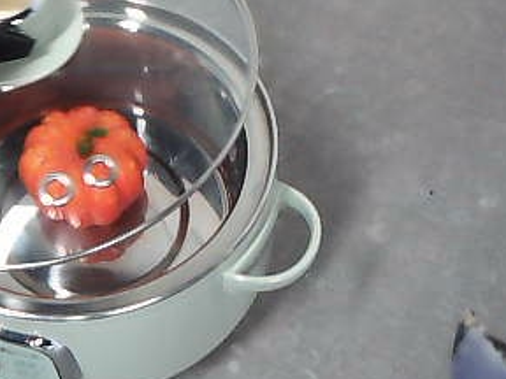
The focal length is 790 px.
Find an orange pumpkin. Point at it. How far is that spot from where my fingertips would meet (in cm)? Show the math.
Where the fingertips would meet: pixel (178, 343), depth: about 13.4 cm
Orange pumpkin: pixel (81, 165), depth: about 48.5 cm
Ahead = object depth - fingertip depth = 48.5 - 13.4 = 35.1 cm
Right of the fingertips: about -6.0 cm
Down from the fingertips: about -4.1 cm
Straight-line distance = sqrt(ahead^2 + right^2 + down^2) = sqrt(35.1^2 + (-6.0)^2 + (-4.1)^2) = 35.8 cm
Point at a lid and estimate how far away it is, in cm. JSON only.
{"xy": [136, 79], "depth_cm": 52.7}
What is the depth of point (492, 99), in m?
0.66
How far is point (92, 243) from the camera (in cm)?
52.5
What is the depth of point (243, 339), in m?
0.54
